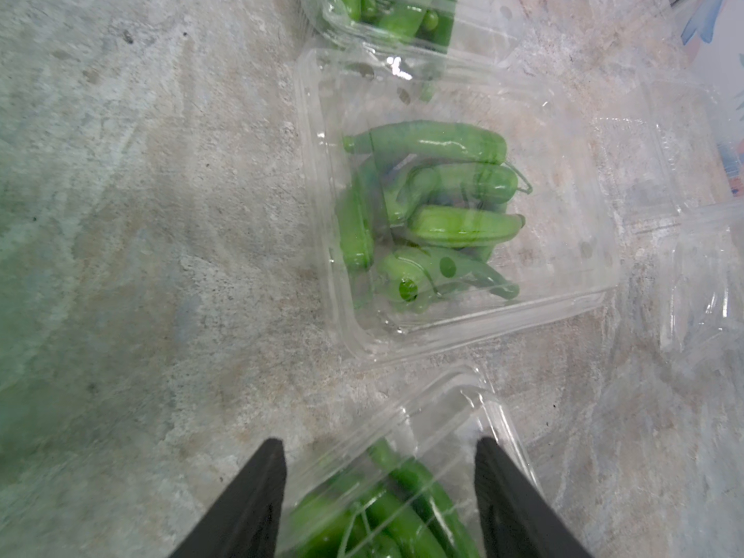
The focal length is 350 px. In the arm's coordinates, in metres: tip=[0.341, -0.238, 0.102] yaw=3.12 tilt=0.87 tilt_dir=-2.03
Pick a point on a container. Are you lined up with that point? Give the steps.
Container: pixel (545, 246)
Where the gripper would land, going straight down: (303, 413)
Offset right in the picture ≈ 0.188 m
Offset up in the picture ≈ 0.104 m
Picture right, in the arm's axes = (cos(yaw), sin(yaw)) = (cos(3.12), sin(3.12)) = (-1.000, 0.022)
Picture up, in the arm's axes = (-sin(yaw), cos(yaw)) = (-0.022, -1.000)
Move = offset right × picture right + offset up × picture up = 0.188 × (-1.000, 0.022) + 0.104 × (-0.022, -1.000) = (-0.190, -0.100) m
New position = tip + move = (0.341, -0.238) + (-0.190, -0.100) = (0.151, -0.338) m
Distance to move = √((-0.190)² + (-0.100)²) = 0.215 m
Lined up (within 0.02 m)? 0.215 ≥ 0.02, so no
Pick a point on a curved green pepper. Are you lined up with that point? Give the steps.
Curved green pepper: pixel (431, 138)
Where the gripper would land, going straight down: (303, 413)
Offset right in the picture ≈ 0.052 m
Offset up in the picture ≈ 0.132 m
Picture right, in the arm's axes = (cos(yaw), sin(yaw)) = (cos(3.12), sin(3.12)) = (-1.000, 0.022)
Picture up, in the arm's axes = (-sin(yaw), cos(yaw)) = (-0.022, -1.000)
Move = offset right × picture right + offset up × picture up = 0.052 × (-1.000, 0.022) + 0.132 × (-0.022, -1.000) = (-0.055, -0.131) m
New position = tip + move = (0.341, -0.238) + (-0.055, -0.131) = (0.286, -0.369) m
Distance to move = √((-0.055)² + (-0.131)²) = 0.142 m
Lined up (within 0.02 m)? 0.142 ≥ 0.02, so no
